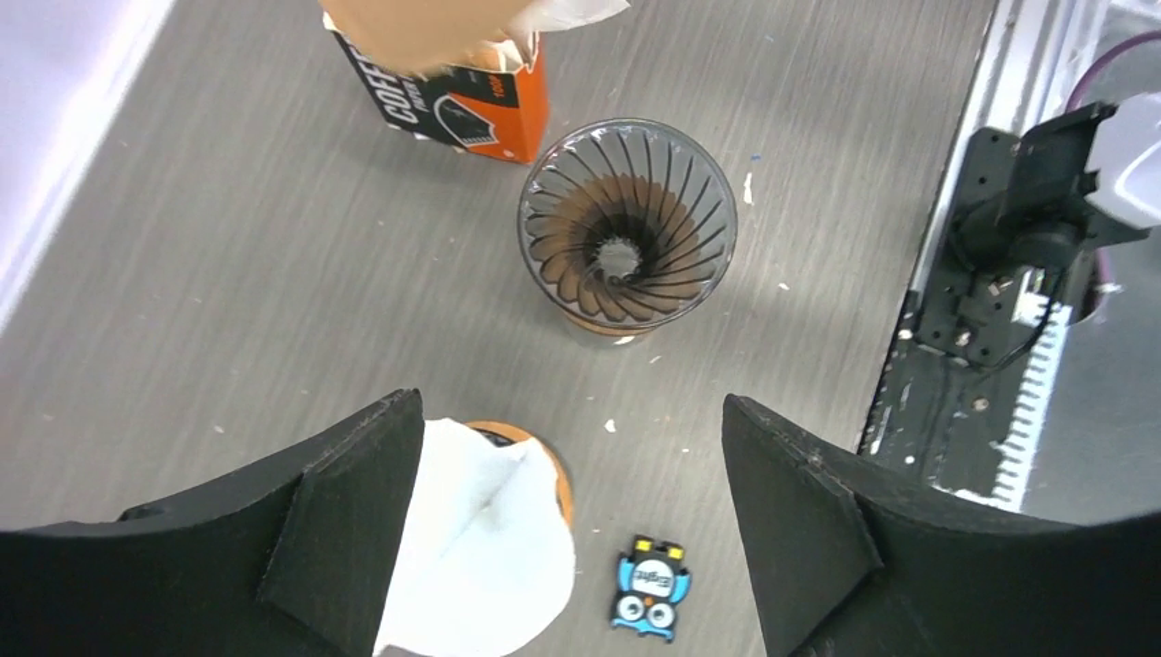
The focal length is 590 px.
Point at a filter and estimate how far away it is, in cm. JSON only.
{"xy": [626, 232], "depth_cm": 36.7}
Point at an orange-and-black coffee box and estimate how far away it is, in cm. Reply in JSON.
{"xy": [473, 108], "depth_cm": 43.8}
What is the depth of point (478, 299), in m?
0.50
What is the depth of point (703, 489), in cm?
47.2
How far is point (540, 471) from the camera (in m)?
0.26
